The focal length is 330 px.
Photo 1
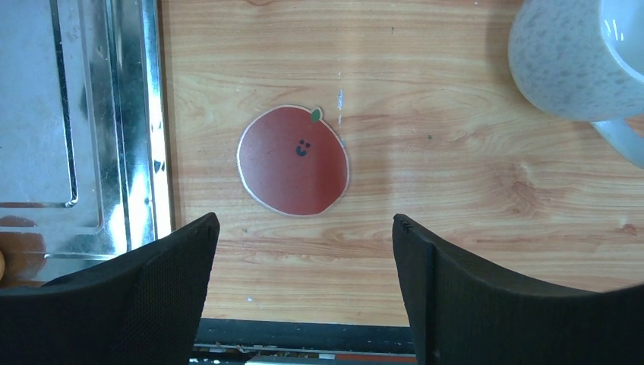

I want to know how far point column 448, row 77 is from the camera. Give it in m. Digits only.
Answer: 0.234
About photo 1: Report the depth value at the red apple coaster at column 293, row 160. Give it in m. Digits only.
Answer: 0.250
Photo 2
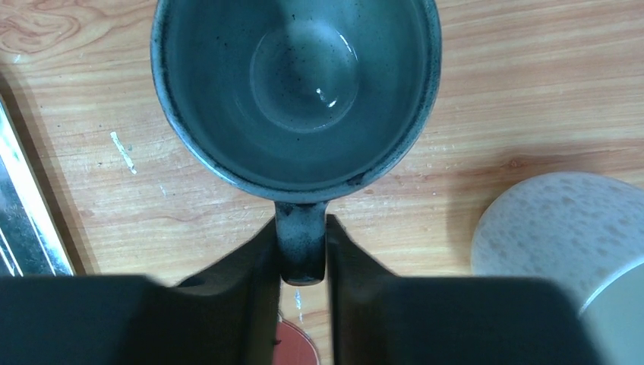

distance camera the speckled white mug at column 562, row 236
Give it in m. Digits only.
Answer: 0.140
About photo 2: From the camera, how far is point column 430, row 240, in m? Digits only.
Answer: 0.212
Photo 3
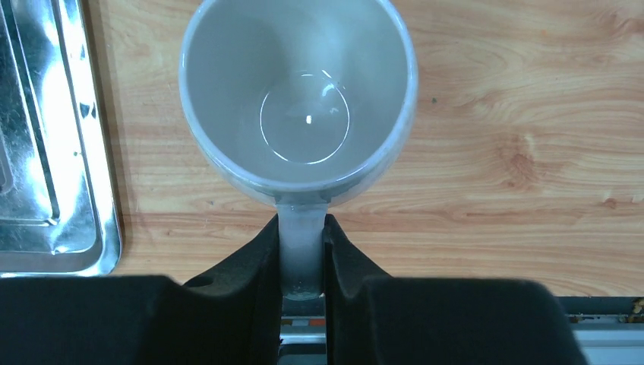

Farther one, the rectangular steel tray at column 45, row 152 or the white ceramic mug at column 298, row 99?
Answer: rectangular steel tray
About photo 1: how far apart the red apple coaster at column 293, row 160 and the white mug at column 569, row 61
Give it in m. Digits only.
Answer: 0.175
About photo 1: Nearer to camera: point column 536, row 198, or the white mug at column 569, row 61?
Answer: white mug at column 569, row 61
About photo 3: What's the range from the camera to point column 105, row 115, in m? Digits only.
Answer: 0.194
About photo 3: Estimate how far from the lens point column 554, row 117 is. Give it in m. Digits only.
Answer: 0.213
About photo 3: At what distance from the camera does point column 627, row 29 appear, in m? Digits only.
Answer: 0.196
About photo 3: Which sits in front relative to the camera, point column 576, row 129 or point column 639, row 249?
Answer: point column 576, row 129
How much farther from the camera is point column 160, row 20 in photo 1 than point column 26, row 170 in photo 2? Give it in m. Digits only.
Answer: 0.064
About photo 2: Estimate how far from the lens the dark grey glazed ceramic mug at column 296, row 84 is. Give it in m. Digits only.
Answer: 0.131
